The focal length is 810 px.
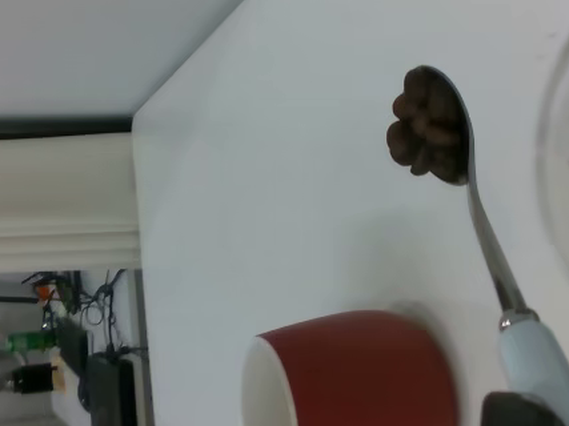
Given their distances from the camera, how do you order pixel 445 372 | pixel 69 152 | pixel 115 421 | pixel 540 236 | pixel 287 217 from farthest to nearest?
1. pixel 115 421
2. pixel 69 152
3. pixel 287 217
4. pixel 445 372
5. pixel 540 236

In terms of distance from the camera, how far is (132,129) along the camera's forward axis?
3.266 ft

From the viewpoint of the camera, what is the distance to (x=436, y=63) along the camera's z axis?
0.40 meters

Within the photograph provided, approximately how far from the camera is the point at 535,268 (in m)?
0.34

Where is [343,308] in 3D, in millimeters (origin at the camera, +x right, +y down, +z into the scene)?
(36, 59, 503)

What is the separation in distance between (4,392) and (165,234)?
224.8cm

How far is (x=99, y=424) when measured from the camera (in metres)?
1.61

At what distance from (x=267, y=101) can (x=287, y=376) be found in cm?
27.6

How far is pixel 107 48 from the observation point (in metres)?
0.73

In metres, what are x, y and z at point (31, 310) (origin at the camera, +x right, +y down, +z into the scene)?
(-0.862, 0.334, 2.728)

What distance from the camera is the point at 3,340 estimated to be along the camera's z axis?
108.61 inches

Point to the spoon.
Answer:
(484,238)

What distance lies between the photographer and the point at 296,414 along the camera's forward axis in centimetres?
35.8

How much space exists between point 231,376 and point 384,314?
12.68 inches

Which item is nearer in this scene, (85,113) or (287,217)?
(287,217)

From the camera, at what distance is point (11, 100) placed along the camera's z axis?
89.2 cm

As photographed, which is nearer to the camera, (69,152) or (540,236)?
(540,236)

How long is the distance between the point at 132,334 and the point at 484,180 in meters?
1.13
